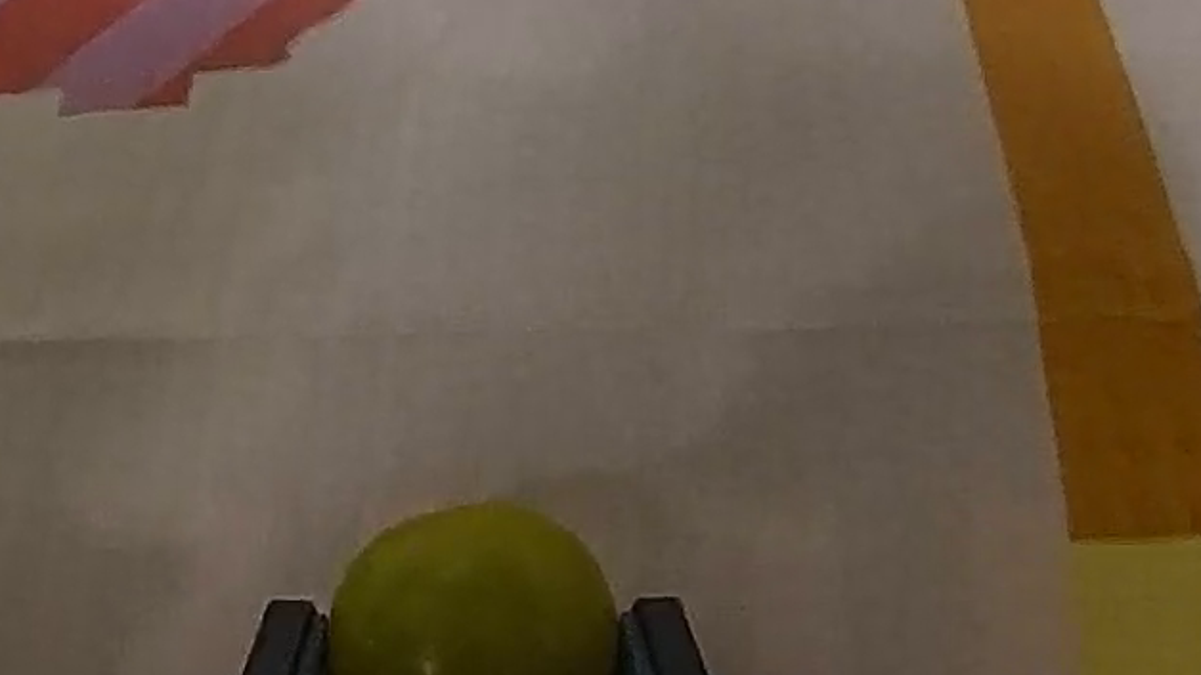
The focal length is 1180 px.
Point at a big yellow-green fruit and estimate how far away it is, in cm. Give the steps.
Position in the image: (469, 628)
Endpoints: (329, 642), (614, 642)
Size in the image = 614 - 329 = 285 px
Physical size ≈ 2.8 cm
Distance = focal length * physical size / size in the image = 1180 * 2.8 / 285 = 11.6 cm
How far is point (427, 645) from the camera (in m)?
0.107
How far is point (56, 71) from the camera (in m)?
0.197
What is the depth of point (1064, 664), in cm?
11.9
